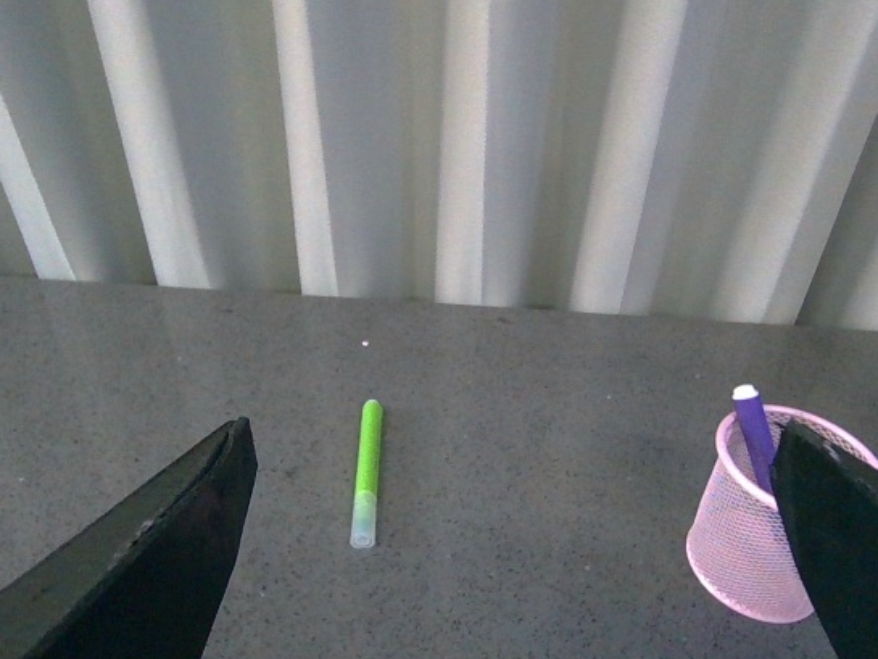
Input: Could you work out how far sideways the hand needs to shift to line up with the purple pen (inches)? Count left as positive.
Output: -6.8
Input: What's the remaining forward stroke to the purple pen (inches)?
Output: 8.4
